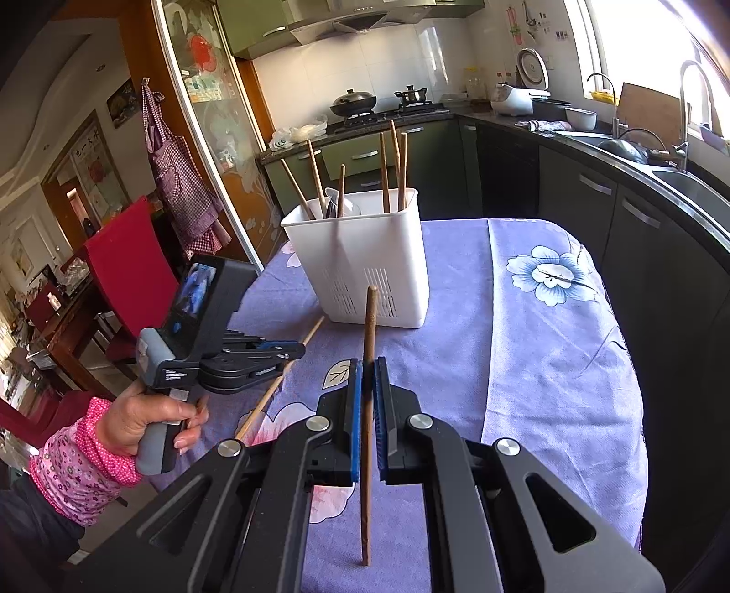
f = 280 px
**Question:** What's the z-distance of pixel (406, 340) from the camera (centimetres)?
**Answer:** 33.2 centimetres.

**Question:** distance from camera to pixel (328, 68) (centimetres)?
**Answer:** 158.7 centimetres.

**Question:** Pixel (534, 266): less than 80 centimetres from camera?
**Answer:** Yes.

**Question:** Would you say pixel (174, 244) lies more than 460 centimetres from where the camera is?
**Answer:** No.

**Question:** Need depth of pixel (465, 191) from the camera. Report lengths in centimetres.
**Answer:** 173.9 centimetres.

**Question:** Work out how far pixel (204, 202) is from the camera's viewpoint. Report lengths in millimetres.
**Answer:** 1132 millimetres.

